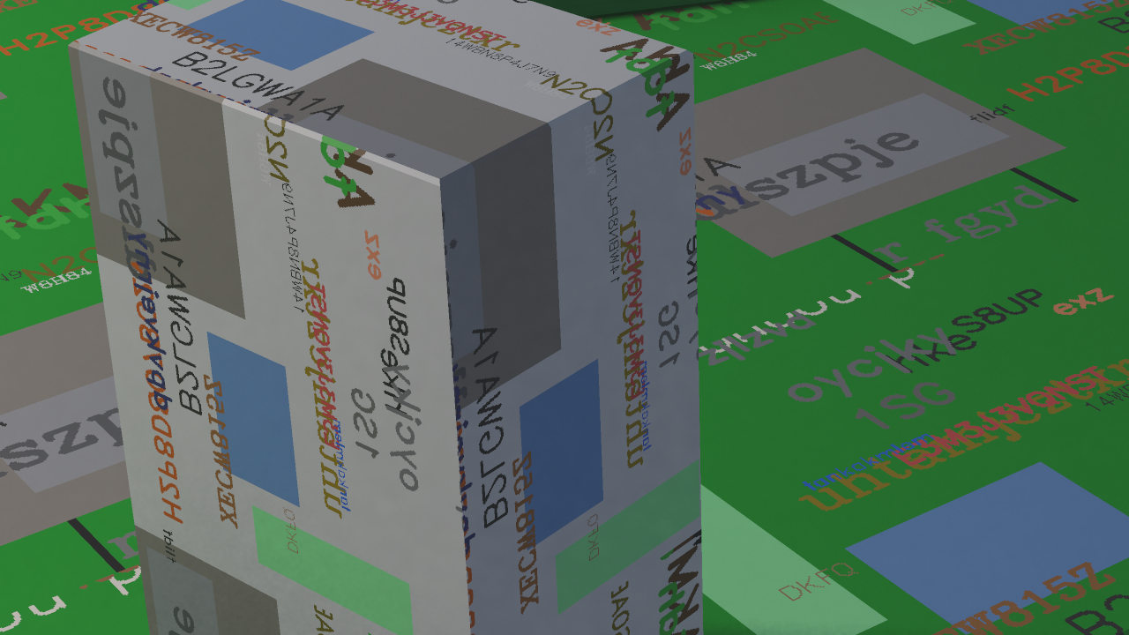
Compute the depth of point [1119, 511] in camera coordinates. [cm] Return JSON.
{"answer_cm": 63.6}
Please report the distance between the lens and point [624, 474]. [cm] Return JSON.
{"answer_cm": 50.4}
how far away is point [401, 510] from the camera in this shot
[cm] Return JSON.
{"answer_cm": 48.2}
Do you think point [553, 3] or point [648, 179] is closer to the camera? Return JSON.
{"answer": "point [648, 179]"}
